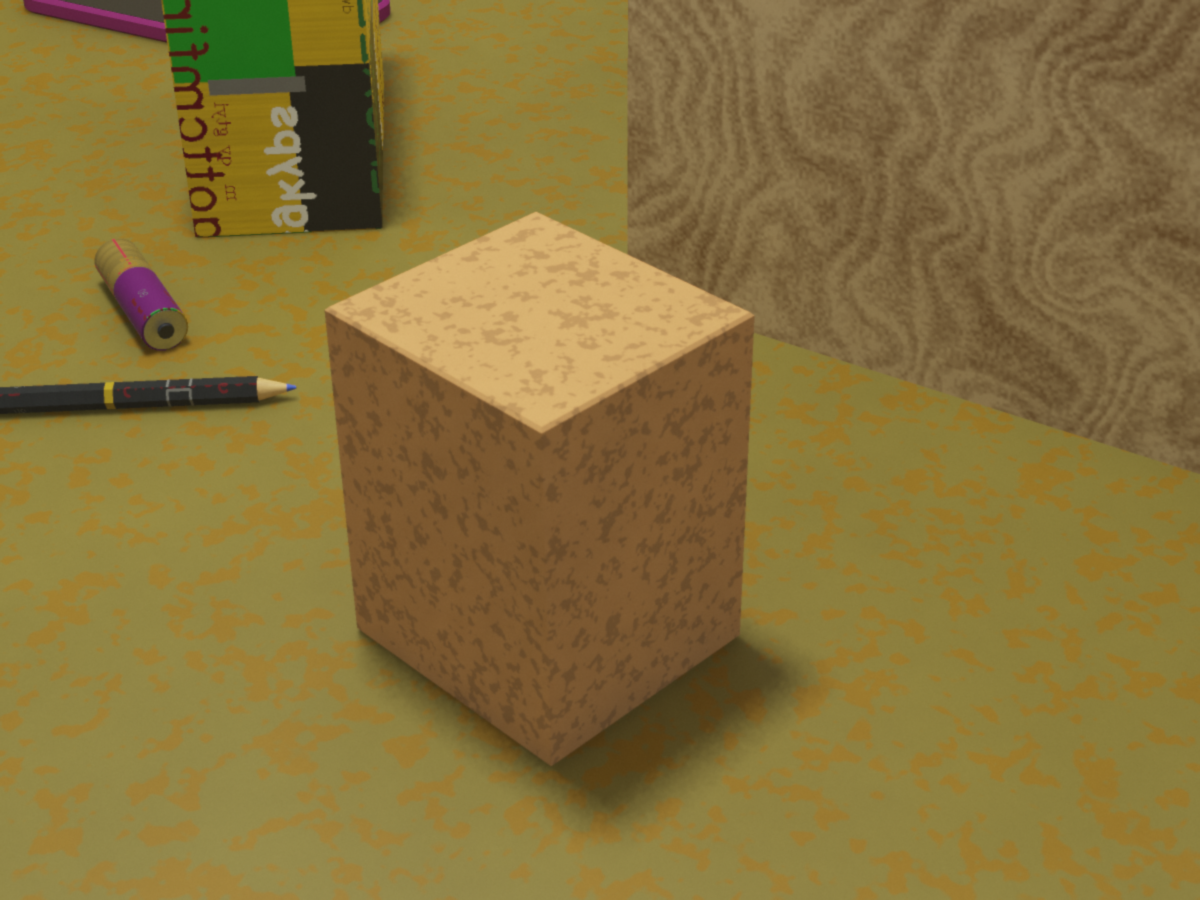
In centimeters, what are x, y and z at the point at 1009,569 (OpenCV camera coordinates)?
(10.3, 3.0, 48.0)

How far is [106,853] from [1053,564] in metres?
0.240

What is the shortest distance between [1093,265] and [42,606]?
0.928 ft

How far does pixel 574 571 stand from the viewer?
0.398 meters

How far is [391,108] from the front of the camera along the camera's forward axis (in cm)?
71.0

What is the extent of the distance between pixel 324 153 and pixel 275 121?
19mm

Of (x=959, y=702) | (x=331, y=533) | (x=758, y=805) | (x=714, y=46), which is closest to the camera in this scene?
(x=758, y=805)

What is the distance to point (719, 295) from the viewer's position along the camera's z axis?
0.576m

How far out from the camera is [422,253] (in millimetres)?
618

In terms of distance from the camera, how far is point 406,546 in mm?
428

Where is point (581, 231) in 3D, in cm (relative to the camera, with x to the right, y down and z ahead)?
(-0.6, -7.2, 63.0)

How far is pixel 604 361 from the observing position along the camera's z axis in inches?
15.42

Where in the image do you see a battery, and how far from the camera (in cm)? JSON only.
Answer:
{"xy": [141, 294], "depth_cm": 56.9}

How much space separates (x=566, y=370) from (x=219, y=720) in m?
0.122

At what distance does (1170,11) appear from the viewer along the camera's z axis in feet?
1.496

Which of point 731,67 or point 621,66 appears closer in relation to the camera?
point 731,67

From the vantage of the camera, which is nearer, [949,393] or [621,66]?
[949,393]

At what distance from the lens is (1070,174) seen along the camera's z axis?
1.613 ft
